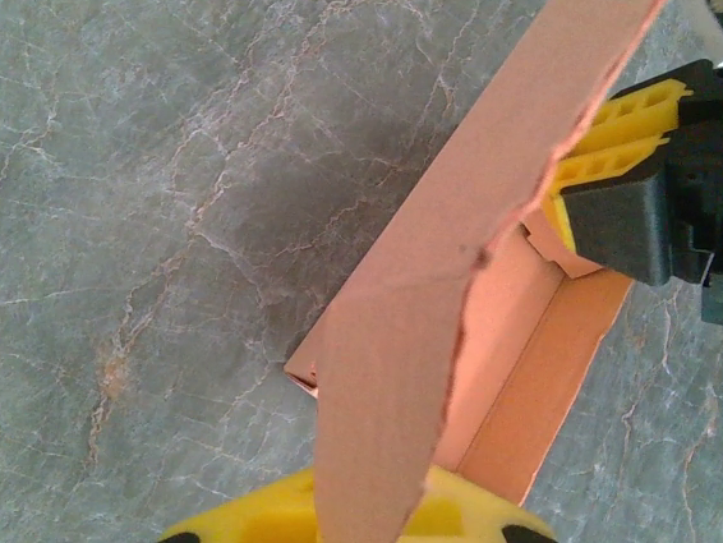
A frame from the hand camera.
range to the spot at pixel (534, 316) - 25 cm
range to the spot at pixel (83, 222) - 18 cm
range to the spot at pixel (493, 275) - 24 cm
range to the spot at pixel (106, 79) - 18 cm
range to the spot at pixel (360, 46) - 23 cm
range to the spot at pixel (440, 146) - 25 cm
